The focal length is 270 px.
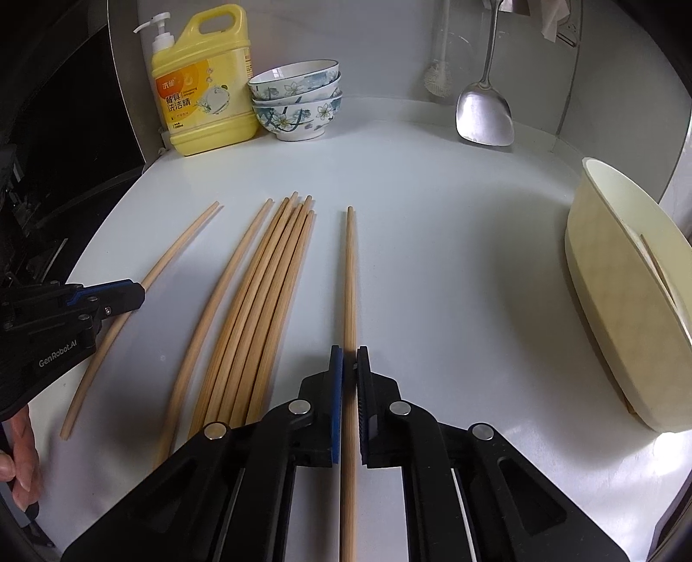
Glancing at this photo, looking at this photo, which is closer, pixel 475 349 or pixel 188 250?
pixel 475 349

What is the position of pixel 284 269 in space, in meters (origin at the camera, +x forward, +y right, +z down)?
(0.166, -0.040, -0.016)

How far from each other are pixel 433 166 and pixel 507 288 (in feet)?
0.563

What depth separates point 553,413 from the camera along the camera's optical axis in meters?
0.108

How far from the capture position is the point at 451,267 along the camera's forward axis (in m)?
0.171

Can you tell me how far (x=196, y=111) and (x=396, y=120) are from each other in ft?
0.995

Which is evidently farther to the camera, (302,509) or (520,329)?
(520,329)

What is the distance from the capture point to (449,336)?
0.141m

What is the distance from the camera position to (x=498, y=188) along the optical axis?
241 millimetres

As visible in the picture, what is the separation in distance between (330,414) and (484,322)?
0.114 m

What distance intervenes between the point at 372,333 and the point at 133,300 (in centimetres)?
16.1

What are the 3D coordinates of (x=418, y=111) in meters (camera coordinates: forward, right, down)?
(0.341, 0.113, -0.292)

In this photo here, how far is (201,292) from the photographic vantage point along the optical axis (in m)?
0.161

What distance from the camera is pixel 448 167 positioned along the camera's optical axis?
0.853 ft

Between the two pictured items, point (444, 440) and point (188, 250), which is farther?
point (188, 250)

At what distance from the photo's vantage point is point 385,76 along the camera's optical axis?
0.300m

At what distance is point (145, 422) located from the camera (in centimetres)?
10.6

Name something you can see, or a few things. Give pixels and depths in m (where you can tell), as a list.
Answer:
- cream holder (605, 303)
- hanging metal spatula (484, 113): 0.265 m
- yellow detergent bottle (203, 95): 0.235 m
- chopstick (653, 259)
